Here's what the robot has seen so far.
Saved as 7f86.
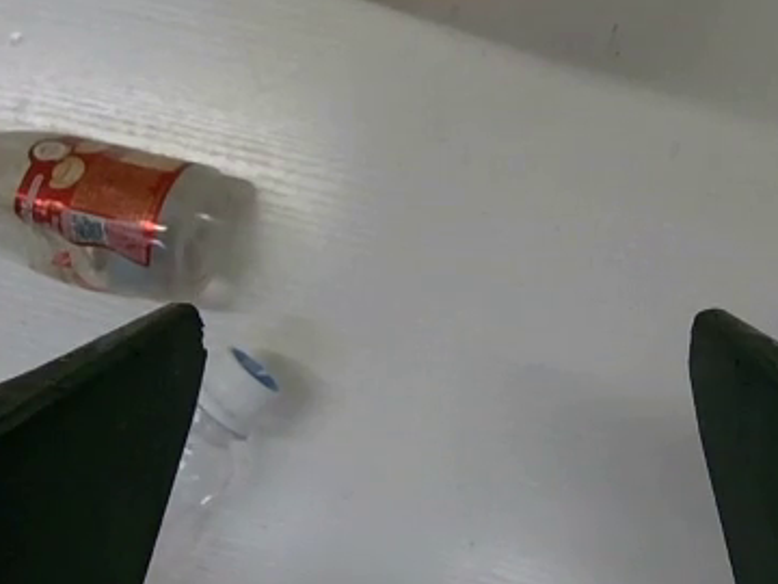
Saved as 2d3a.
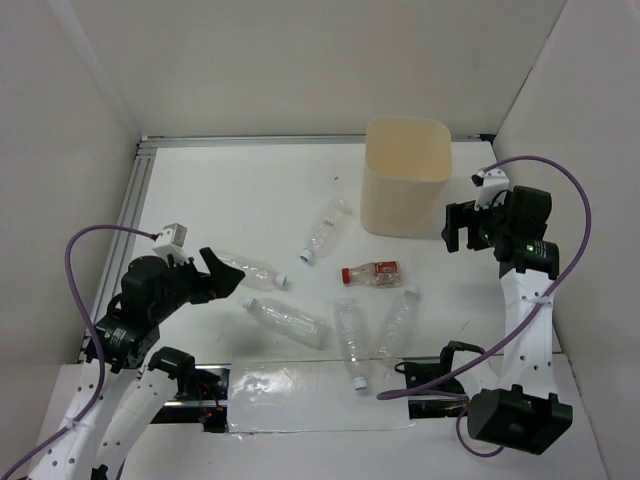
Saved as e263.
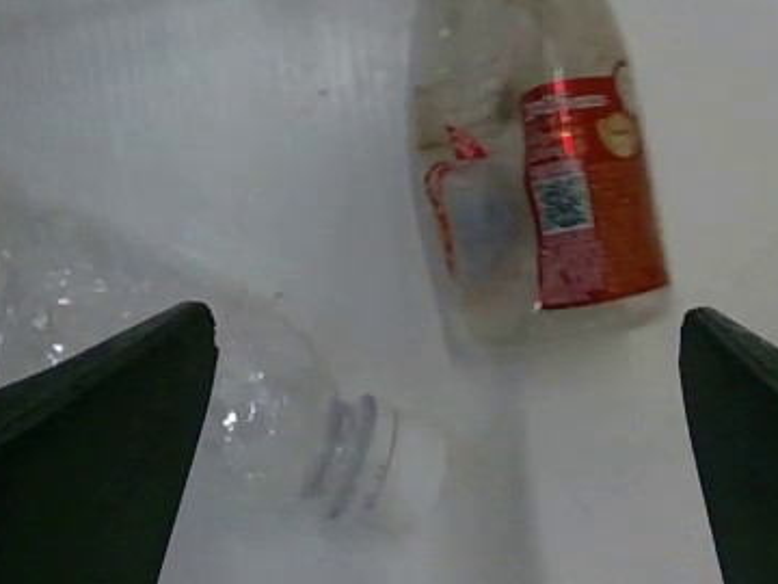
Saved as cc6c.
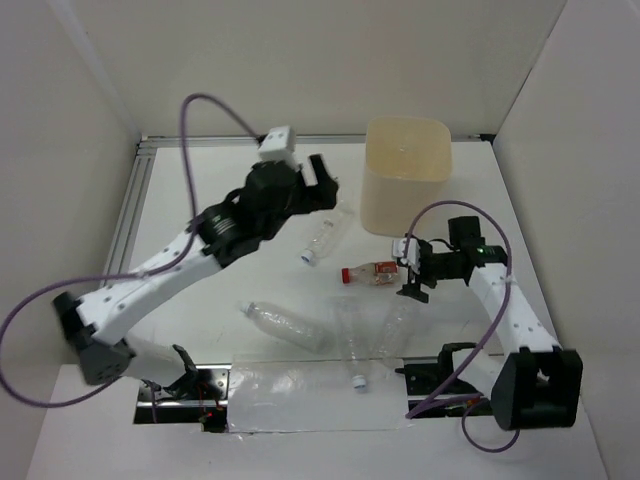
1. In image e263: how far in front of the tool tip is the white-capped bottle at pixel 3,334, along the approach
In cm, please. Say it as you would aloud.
Four centimetres
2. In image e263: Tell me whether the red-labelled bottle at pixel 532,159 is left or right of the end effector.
Right
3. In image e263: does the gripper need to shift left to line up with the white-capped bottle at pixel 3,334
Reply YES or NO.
YES
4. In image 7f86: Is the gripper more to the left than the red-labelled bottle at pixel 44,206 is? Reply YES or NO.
NO
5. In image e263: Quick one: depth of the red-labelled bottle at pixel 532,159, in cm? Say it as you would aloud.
Twenty-one centimetres
